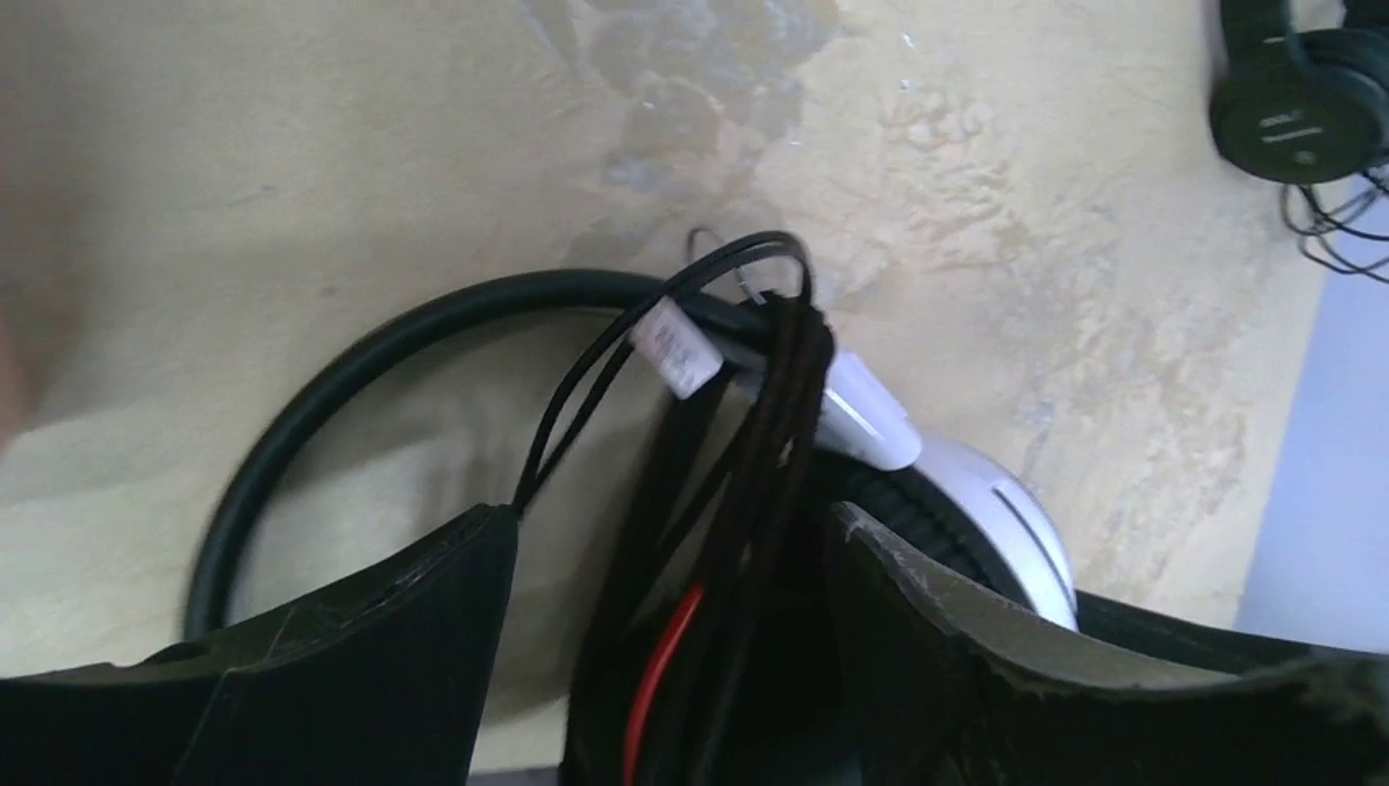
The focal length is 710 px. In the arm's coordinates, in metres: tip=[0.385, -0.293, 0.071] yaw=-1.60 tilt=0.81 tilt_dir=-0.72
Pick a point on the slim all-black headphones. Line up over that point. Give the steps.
Slim all-black headphones: pixel (1299, 99)
Spot straight below the gripper: (564, 451)
Gap right in the image ≈ 0.333 m
Gap up in the image ≈ 0.118 m
Image right, in the arm's axes = (cos(yaw), sin(yaw)) = (cos(-1.60), sin(-1.60)) = (-0.029, -1.000)
Image up, in the arm's axes = (-sin(yaw), cos(yaw)) = (1.000, -0.029)
Move = gap right × image right + gap up × image up = 0.333 × (-0.029, -1.000) + 0.118 × (1.000, -0.029) = (0.108, -0.336) m
New position = tip + move = (0.385, -0.293) + (0.108, -0.336) = (0.493, -0.629) m
Distance to move = √(0.108² + (-0.336)²) = 0.353 m
Lined up before the move (within 0.02 m)? 0.353 ≥ 0.02, so no
